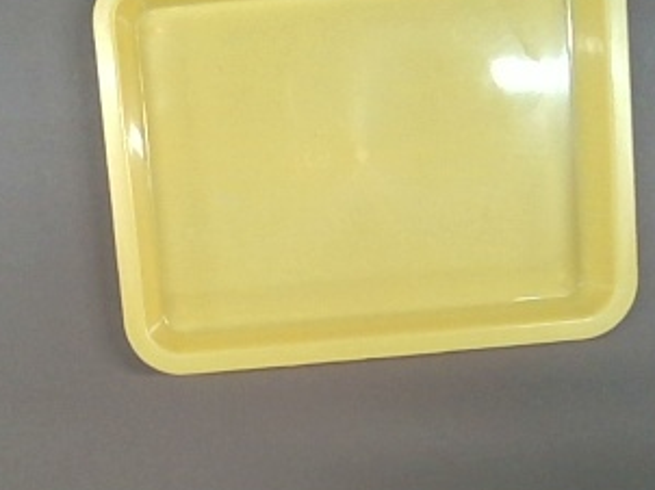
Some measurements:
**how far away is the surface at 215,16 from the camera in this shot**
555 mm.

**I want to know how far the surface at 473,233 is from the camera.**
It's roughly 586 mm from the lens.

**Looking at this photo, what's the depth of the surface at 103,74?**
Roughly 527 mm.

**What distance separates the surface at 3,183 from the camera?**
Maybe 546 mm.

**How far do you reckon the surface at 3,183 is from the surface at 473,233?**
Around 320 mm.

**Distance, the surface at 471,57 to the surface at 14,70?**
approx 304 mm

